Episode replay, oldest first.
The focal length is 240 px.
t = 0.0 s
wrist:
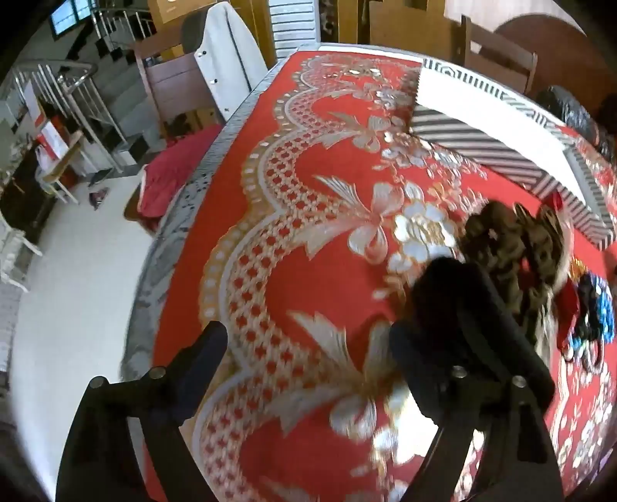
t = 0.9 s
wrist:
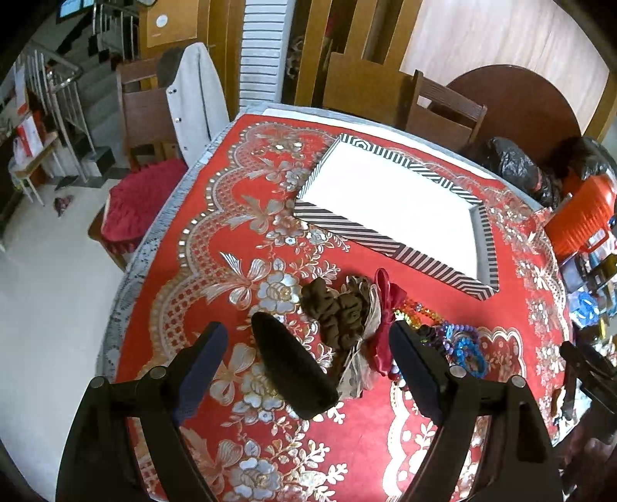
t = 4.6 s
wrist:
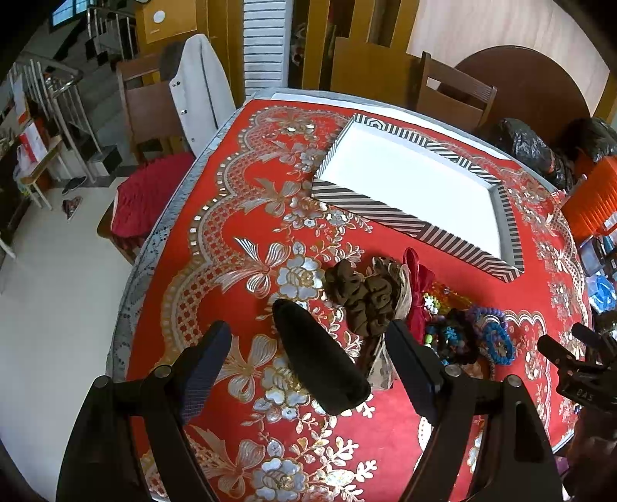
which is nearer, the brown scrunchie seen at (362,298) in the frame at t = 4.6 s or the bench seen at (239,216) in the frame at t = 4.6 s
The brown scrunchie.
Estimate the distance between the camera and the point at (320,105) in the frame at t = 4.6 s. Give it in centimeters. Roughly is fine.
45 cm.
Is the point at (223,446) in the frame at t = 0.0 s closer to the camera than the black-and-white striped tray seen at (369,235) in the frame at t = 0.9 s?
Yes.
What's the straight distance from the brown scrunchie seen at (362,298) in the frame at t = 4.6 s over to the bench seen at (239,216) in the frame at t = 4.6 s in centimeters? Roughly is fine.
17 cm.
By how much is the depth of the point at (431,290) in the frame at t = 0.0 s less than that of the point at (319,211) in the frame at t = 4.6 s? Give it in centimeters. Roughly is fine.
20 cm.
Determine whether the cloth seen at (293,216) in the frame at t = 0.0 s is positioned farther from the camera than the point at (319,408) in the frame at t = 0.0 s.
Yes.
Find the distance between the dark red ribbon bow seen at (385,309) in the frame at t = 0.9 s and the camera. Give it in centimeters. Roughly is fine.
23 cm.
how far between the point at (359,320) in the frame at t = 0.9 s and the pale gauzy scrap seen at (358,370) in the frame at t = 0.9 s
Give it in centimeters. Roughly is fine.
5 cm.
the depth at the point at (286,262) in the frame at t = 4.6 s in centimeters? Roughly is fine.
25 cm.
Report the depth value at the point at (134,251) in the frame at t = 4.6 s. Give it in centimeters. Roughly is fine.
66 cm.
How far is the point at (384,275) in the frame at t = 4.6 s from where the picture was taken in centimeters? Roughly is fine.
21 cm.
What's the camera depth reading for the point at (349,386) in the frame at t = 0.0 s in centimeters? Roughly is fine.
11 cm.
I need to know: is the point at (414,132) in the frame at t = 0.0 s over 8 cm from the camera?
Yes.
